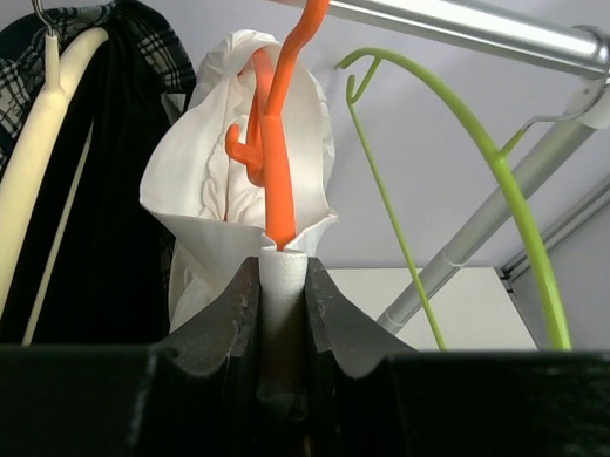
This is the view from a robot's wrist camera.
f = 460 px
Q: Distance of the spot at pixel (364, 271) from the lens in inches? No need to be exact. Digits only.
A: 32
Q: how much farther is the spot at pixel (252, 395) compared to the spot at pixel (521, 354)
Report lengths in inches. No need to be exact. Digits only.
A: 2
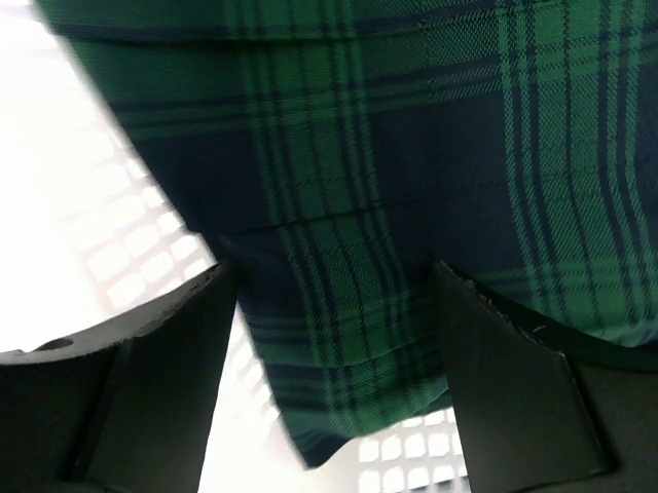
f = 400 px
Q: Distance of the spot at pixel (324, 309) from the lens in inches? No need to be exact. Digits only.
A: 6
